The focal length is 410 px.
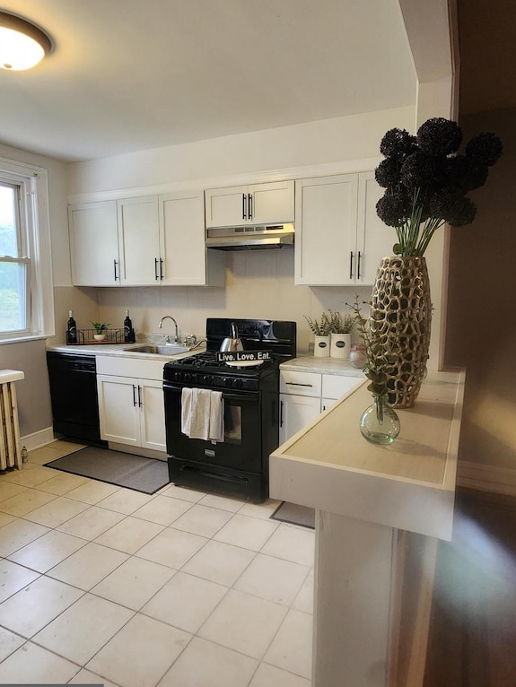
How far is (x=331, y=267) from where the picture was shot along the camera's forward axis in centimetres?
296

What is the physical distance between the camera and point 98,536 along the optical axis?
244cm

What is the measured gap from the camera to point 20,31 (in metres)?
1.88

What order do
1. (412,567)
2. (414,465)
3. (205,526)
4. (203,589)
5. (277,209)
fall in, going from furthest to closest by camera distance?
(277,209)
(205,526)
(203,589)
(412,567)
(414,465)

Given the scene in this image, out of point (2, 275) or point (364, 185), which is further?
point (2, 275)

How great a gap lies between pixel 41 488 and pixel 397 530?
9.67 feet

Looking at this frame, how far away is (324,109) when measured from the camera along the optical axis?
2781mm

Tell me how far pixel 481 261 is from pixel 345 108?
1.47m

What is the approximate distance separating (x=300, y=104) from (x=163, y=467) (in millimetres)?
2854

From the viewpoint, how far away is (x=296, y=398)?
9.51 feet

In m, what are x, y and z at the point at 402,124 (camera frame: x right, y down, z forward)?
(0.97, -1.47, 2.74)

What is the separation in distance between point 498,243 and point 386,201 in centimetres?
221

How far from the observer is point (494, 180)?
2909 millimetres

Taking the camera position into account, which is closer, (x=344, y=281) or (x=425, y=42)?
(x=425, y=42)

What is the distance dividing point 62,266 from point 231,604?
3.35m

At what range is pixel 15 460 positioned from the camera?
334 centimetres

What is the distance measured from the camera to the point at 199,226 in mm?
3351

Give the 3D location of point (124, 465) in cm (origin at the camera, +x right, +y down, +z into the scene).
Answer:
(-109, 100, 340)

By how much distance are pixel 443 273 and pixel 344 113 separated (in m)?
1.63

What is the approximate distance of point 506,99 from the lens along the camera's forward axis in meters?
2.70

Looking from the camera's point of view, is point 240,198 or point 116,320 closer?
point 240,198

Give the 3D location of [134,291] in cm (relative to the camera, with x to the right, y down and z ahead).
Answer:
(-123, -52, 415)

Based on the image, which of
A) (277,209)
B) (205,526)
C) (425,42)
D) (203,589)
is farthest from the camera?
(277,209)
